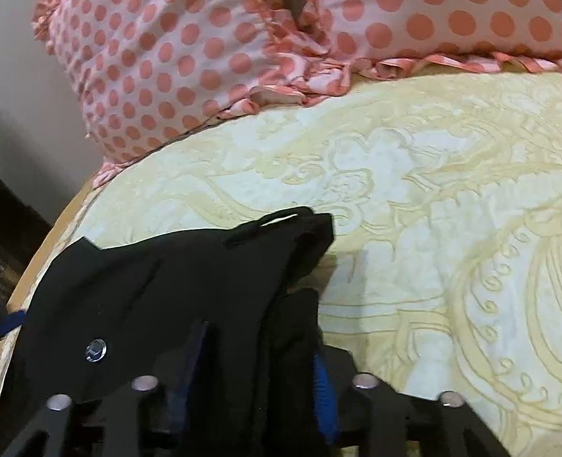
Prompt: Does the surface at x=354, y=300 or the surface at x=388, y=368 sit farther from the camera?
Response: The surface at x=354, y=300, I'd say.

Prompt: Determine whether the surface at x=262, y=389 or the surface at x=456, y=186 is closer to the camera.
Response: The surface at x=262, y=389 is nearer the lens.

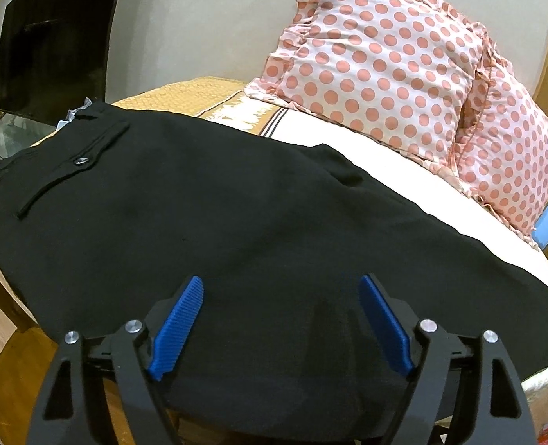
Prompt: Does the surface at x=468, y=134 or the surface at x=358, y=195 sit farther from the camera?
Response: The surface at x=468, y=134, I'd say.

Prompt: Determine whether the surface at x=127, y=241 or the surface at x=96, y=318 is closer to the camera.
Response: The surface at x=96, y=318 is nearer the lens.

